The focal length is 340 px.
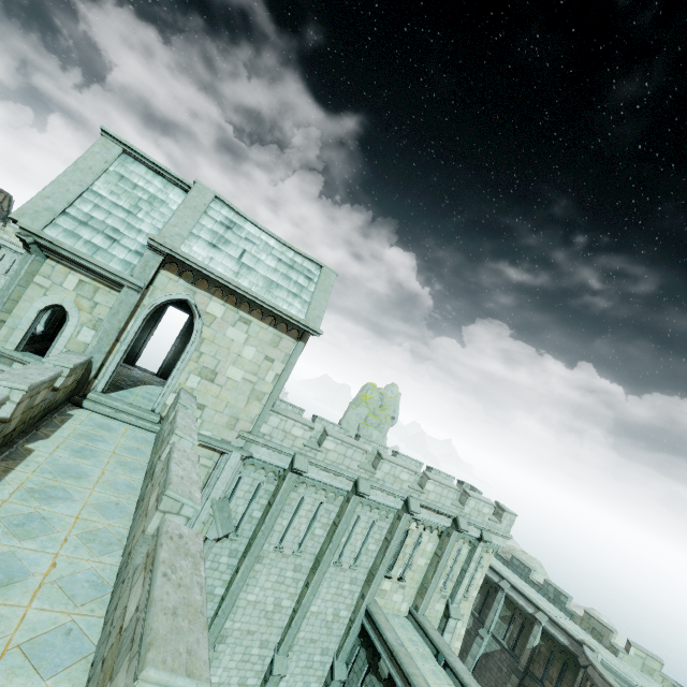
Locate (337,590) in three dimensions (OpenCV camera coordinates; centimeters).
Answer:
(-28, 1180, 1638)

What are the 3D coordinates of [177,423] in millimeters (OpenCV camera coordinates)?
(-4191, 2021, 8680)

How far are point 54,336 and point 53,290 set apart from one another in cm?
560

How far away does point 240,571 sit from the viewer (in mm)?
13852

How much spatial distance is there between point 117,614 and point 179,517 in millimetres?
1444

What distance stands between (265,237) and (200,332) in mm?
4650

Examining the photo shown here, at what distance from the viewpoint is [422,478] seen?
18141 mm

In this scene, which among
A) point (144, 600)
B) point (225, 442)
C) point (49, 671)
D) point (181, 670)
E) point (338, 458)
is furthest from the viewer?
point (338, 458)

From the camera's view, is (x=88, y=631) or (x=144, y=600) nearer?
(x=144, y=600)

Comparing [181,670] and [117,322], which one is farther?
[117,322]

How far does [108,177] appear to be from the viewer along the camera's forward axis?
40.3ft

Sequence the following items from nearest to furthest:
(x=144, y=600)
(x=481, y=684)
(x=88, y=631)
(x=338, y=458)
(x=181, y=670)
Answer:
(x=181, y=670), (x=144, y=600), (x=88, y=631), (x=338, y=458), (x=481, y=684)

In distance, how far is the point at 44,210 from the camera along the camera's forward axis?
34.8 ft

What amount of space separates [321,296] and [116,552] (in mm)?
10724

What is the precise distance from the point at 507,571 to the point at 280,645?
28641 millimetres

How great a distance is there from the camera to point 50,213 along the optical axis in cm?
1069

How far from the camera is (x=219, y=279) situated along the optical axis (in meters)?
12.3

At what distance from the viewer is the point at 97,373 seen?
11617 millimetres

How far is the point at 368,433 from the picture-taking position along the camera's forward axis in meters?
56.5

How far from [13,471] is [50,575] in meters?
2.88

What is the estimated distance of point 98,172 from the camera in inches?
473

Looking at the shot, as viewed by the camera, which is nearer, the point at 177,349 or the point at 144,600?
the point at 144,600

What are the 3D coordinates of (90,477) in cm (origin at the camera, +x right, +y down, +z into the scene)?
(-567, 300, 771)
